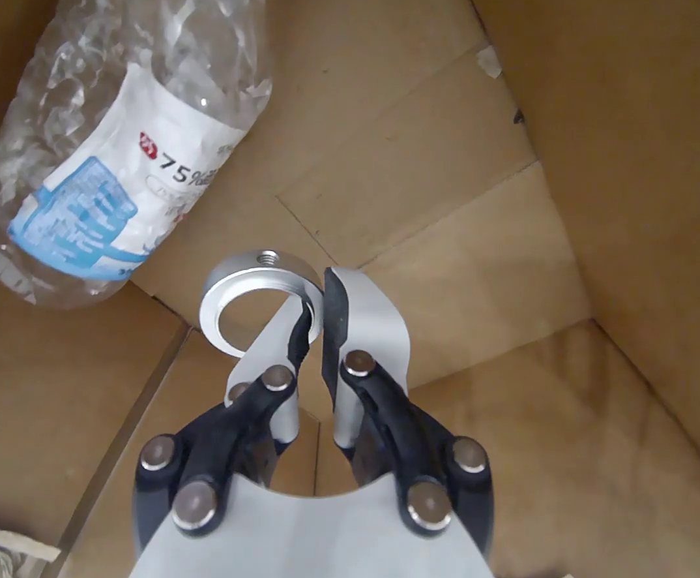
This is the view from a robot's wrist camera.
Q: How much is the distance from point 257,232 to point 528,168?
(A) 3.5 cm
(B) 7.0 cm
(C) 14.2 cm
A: (C) 14.2 cm
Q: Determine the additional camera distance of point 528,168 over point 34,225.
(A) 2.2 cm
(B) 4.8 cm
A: (B) 4.8 cm
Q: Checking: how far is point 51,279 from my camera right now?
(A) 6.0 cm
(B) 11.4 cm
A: (B) 11.4 cm
